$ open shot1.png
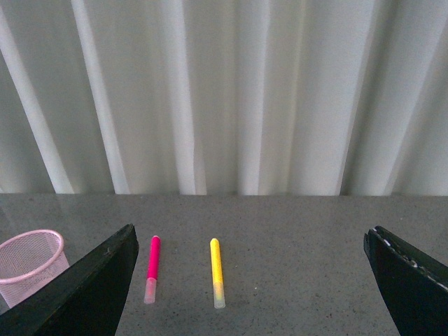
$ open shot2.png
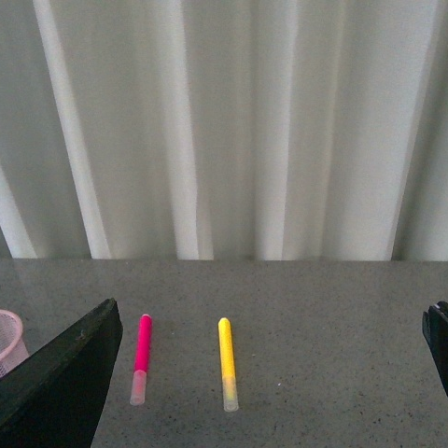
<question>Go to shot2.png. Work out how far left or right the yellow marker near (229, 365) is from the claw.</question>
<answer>Maybe 1.7 centimetres to the left.</answer>
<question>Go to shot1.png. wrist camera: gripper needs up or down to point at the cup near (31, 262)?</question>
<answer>Head down to aim at the cup near (31, 262).</answer>
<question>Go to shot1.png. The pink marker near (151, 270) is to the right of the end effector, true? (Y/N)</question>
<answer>N</answer>
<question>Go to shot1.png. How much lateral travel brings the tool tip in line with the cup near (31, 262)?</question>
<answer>Around 28.4 centimetres to the left.</answer>
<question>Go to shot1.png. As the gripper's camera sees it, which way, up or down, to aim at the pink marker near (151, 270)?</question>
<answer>It's down.</answer>
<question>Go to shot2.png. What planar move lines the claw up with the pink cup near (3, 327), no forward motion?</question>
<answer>Correction is 26.1 centimetres to the left and 22.2 centimetres down.</answer>
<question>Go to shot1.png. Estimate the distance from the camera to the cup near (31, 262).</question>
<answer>Estimated at 39.5 centimetres.</answer>
